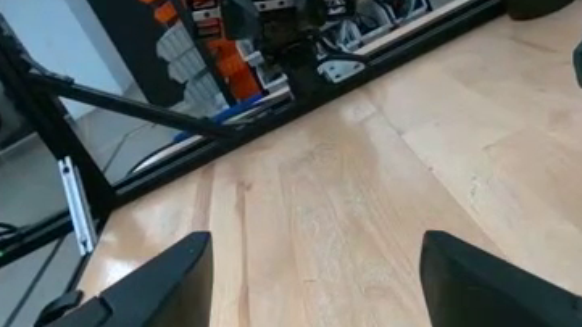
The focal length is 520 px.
Measured in 3D, the distance from the surface at column 316, row 281 to the surface at column 316, row 252 is 38 mm.
Judging by eye, the surface at column 168, row 116 is 747 mm from the camera.
The surface at column 316, row 281 is at a depth of 415 mm.
Between the surface at column 192, row 182 and the surface at column 447, row 91, the distance is 368 mm.
Measured point to point, the surface at column 527, row 206 and the surface at column 134, row 62 are 3866 mm apart.
From where the picture was taken, the surface at column 192, row 182 is about 749 mm away.
The surface at column 134, row 62 has a depth from the camera of 3906 mm.
